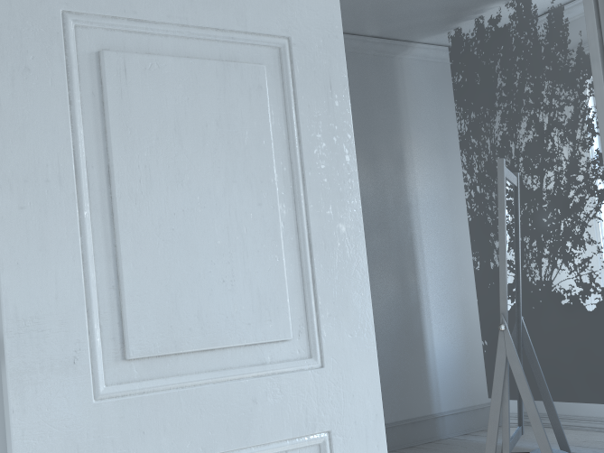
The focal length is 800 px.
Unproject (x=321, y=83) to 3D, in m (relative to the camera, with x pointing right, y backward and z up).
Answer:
(0.04, -1.51, 0.27)

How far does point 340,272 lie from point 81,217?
0.49 metres

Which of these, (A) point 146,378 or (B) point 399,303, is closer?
(A) point 146,378

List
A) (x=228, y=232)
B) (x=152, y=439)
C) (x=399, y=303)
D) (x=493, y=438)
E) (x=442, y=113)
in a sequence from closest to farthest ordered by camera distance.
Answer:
(x=152, y=439) < (x=228, y=232) < (x=493, y=438) < (x=399, y=303) < (x=442, y=113)

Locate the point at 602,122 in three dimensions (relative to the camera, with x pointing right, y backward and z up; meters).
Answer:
(0.95, -2.55, 0.33)

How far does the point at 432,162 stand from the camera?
19.2 ft

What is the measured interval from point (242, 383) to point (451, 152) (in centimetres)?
488

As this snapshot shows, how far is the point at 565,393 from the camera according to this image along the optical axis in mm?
4869

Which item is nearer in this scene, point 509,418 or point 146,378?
point 146,378

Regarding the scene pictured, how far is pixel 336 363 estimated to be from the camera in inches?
56.6

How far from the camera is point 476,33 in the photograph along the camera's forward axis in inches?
214

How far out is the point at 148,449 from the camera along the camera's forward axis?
4.02ft

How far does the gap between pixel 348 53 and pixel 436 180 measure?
112cm

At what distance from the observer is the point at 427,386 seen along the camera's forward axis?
554 centimetres

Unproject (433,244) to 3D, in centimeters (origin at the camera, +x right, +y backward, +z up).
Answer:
(95, -576, -13)

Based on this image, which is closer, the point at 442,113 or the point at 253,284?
the point at 253,284

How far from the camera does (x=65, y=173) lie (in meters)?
1.22

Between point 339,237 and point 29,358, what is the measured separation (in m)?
0.59

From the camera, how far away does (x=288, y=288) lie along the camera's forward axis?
1.41m

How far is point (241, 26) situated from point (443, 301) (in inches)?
179

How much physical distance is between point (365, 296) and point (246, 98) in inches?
16.6

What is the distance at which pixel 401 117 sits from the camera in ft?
18.9

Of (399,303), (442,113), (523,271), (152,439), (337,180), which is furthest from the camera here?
(442,113)
